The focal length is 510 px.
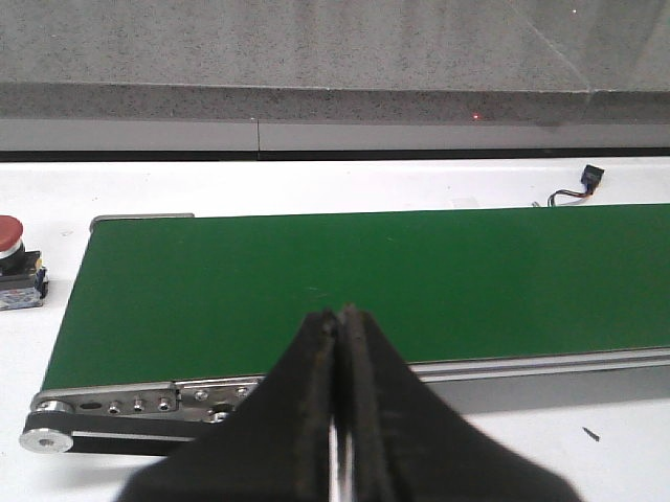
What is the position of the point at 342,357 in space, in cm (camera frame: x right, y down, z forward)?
(0.1, 2.7, 10.9)

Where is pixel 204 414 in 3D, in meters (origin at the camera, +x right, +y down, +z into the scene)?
(-0.083, 0.119, 0.328)

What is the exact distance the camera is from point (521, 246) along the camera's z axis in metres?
0.418

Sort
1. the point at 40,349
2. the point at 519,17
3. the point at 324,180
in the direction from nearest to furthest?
1. the point at 40,349
2. the point at 324,180
3. the point at 519,17

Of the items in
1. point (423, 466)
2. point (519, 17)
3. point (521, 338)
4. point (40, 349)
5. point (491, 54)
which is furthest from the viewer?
point (519, 17)

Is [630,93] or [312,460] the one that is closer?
[312,460]

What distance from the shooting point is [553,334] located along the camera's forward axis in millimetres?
355

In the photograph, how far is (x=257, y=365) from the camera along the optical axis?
32.3cm

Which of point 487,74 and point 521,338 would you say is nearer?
point 521,338

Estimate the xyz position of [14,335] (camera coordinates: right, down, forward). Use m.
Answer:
(-0.251, 0.084, 0.404)

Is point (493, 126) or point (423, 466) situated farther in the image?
point (493, 126)

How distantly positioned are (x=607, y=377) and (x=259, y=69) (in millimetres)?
446

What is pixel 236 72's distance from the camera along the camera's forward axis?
552 millimetres

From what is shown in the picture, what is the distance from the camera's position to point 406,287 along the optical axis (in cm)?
37.9

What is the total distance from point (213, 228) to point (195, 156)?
0.691ft

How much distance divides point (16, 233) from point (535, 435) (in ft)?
1.345

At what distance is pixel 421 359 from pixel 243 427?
27.9cm

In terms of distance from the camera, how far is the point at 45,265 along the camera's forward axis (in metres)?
0.458

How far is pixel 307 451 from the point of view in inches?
2.51

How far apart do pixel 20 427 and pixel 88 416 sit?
0.099 meters

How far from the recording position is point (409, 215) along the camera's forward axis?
0.438 metres

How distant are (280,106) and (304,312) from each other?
10.81 inches

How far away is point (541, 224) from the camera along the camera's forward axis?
1.446 feet
